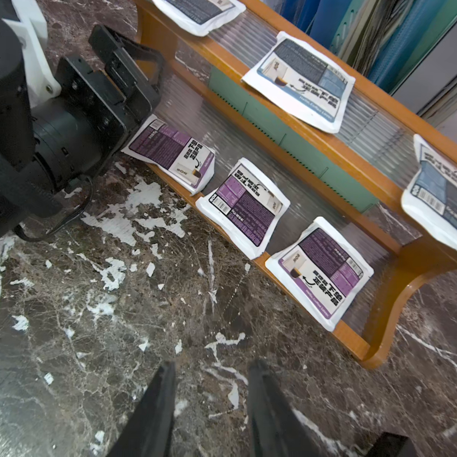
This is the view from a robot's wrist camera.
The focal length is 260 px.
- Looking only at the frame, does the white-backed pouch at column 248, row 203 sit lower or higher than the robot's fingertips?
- higher
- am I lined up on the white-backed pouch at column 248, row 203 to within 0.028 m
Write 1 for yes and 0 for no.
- 0
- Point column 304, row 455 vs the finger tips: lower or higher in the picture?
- lower
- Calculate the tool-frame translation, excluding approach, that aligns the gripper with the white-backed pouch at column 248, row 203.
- 0.044 m to the right, then 0.030 m down
